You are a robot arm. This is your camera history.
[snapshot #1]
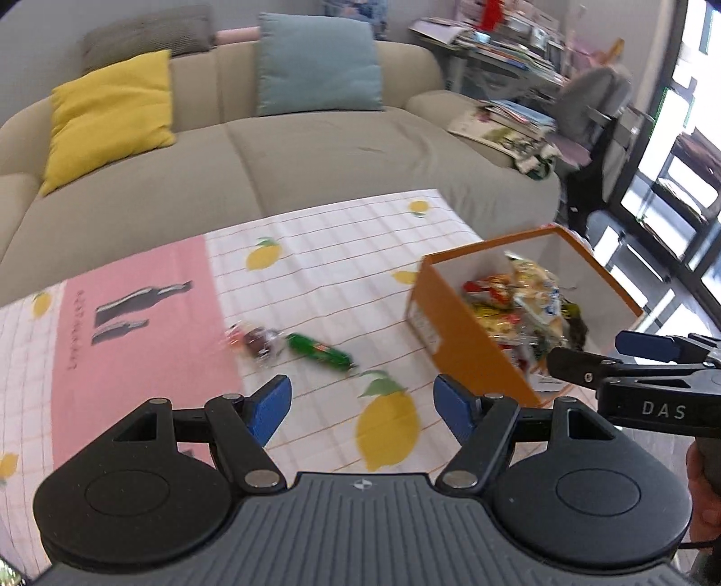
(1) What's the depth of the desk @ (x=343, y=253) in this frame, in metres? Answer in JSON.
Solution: {"value_m": 0.543}
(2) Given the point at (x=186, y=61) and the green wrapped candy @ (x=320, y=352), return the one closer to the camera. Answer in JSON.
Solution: {"value": "green wrapped candy @ (x=320, y=352)"}
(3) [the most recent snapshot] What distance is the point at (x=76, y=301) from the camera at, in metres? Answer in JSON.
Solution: {"value_m": 0.409}
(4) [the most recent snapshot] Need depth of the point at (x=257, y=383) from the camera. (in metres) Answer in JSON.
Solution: {"value_m": 0.374}
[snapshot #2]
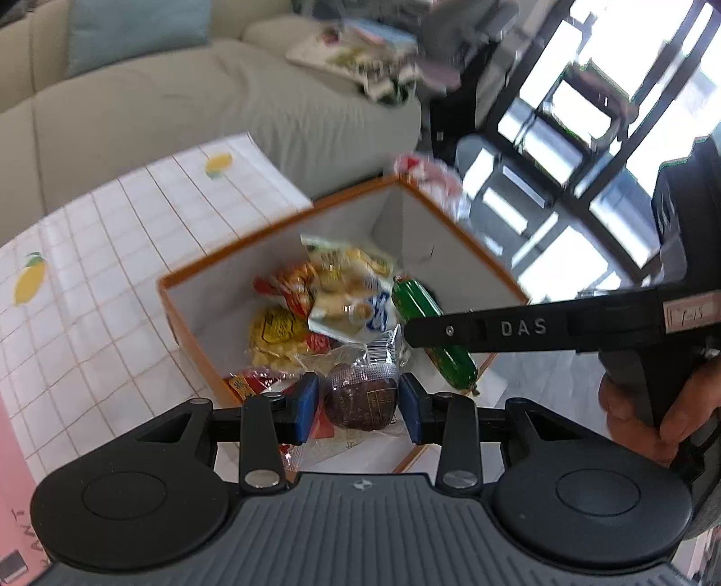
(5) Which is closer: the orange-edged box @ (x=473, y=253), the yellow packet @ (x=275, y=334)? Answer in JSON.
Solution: {"value": "yellow packet"}
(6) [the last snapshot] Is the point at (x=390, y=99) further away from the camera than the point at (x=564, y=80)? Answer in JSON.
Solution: {"value": false}
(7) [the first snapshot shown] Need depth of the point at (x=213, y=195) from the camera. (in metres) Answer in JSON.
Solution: {"value_m": 0.629}
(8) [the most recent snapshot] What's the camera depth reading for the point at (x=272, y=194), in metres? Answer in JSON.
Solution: {"value_m": 0.453}
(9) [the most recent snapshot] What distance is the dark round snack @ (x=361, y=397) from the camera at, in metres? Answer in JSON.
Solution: {"value_m": 0.132}
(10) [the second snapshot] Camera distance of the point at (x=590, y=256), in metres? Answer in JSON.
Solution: {"value_m": 1.739}
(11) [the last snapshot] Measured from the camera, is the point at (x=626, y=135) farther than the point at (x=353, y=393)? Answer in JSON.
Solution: {"value": true}
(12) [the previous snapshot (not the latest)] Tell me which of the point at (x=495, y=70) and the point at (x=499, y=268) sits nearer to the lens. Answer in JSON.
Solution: {"value": "point at (x=499, y=268)"}
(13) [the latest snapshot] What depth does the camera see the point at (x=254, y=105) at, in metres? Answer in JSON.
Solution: {"value_m": 0.573}
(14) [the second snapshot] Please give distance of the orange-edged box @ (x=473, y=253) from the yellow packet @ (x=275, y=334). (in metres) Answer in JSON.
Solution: {"value_m": 0.230}
